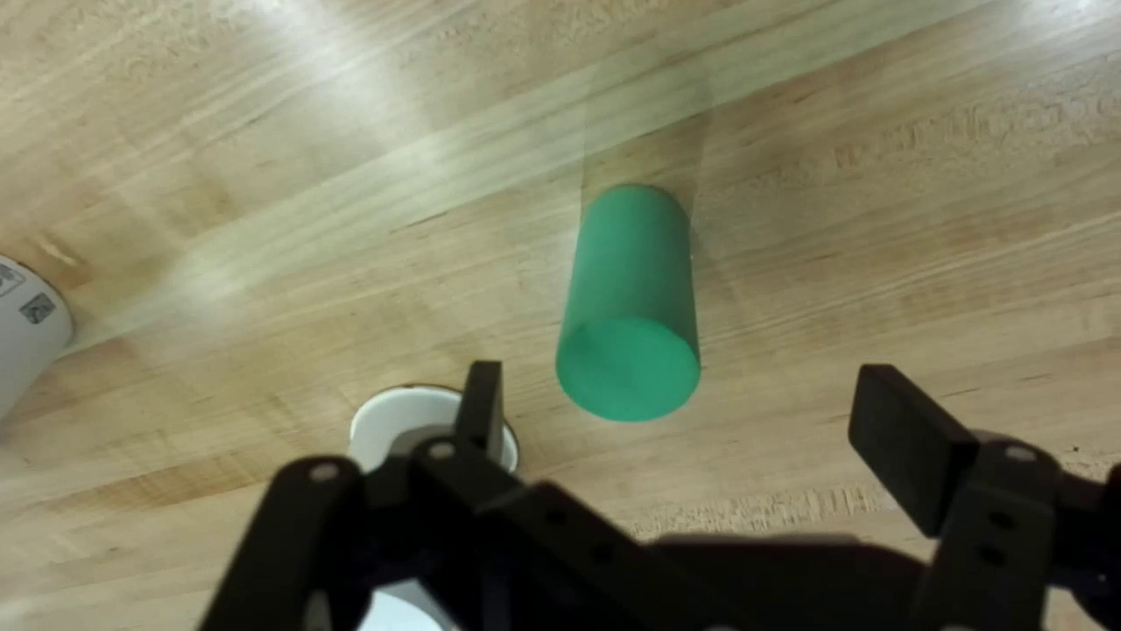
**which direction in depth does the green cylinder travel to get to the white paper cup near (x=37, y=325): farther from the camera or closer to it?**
farther

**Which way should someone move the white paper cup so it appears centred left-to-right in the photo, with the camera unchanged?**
right

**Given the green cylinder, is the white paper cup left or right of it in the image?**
left

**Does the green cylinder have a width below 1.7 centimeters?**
no

